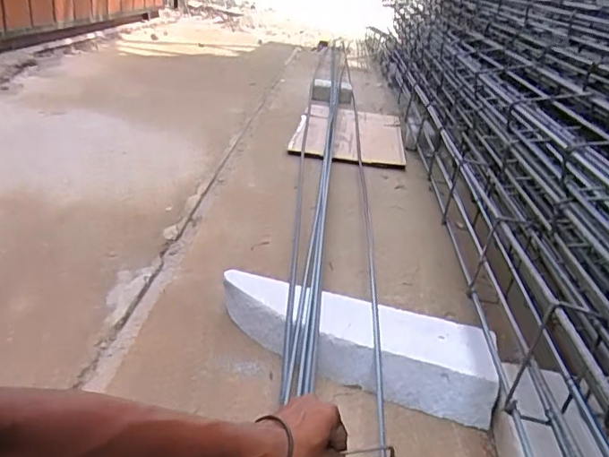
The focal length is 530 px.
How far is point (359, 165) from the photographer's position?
179.1 cm

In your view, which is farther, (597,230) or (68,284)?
(68,284)

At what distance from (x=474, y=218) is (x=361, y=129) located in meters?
1.077

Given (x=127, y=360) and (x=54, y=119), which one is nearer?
(x=127, y=360)

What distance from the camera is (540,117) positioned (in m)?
1.020

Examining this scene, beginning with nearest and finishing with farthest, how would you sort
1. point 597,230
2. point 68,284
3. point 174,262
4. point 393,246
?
point 597,230 → point 68,284 → point 174,262 → point 393,246

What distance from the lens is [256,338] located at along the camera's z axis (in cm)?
90.5

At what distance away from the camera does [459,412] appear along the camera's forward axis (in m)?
0.801

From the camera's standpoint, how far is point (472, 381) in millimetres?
791

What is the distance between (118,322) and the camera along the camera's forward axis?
944 millimetres

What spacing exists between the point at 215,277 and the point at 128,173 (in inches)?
25.46

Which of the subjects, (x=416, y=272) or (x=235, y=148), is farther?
(x=235, y=148)

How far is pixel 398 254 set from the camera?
129.0 centimetres

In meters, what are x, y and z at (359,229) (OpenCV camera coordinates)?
(0.141, 0.003, 1.357)

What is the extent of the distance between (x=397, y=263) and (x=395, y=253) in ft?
0.202

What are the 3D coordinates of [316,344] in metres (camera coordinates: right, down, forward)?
(0.019, 0.181, 0.832)

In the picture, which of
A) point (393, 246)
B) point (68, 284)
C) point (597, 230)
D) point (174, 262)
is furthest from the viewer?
point (393, 246)

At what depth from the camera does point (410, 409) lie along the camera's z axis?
81.9cm

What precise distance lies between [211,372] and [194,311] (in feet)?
0.573

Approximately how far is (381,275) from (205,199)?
552 mm

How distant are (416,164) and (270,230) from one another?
0.801m

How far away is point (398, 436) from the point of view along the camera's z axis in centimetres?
77.1

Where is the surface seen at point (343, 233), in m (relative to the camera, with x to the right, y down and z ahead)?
(0.097, 0.012, 1.329)
